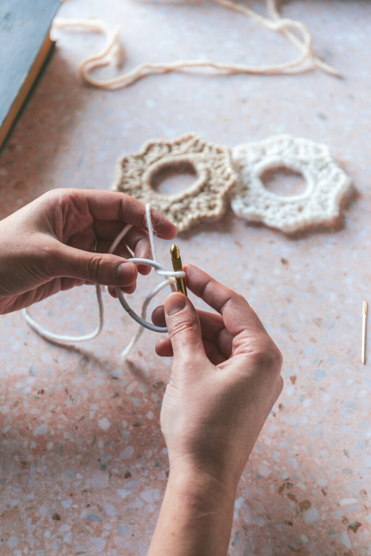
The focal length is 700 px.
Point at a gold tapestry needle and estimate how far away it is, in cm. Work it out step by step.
Pixel: (364, 329)
Opposite edges: (363, 364), (364, 301)
Span in the image = sqrt((364 - 363)^2 + (364 - 301)^2) = 63 px
Physical span: about 5.0 cm
Depth = focal length * physical span / span in the image = 700 * 5.0 / 63 = 55.6 cm
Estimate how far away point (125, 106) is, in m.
0.705
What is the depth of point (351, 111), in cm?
69.3
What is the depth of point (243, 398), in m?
0.429
